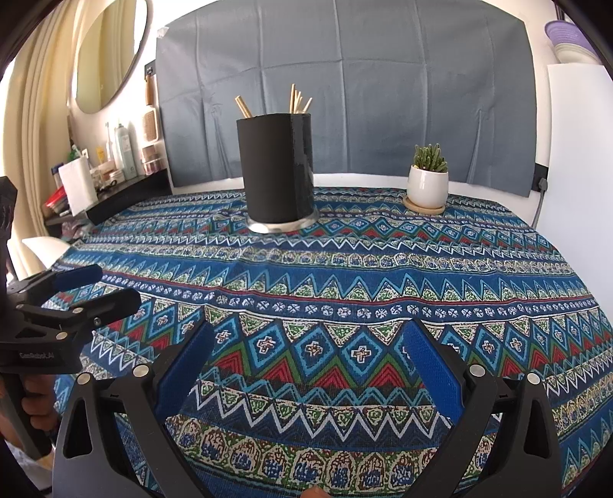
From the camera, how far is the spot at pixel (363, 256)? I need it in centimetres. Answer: Depth: 26.7 cm.
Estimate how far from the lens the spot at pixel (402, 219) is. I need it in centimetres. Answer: It's about 35.0 cm away.
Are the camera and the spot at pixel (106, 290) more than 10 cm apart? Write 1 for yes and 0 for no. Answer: 1
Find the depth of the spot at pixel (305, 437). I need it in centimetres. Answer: Roughly 10.6 cm.
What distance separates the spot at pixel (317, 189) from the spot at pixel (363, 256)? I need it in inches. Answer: That's roughly 10.7 in.
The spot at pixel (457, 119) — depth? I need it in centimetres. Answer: Looks like 43.0 cm.
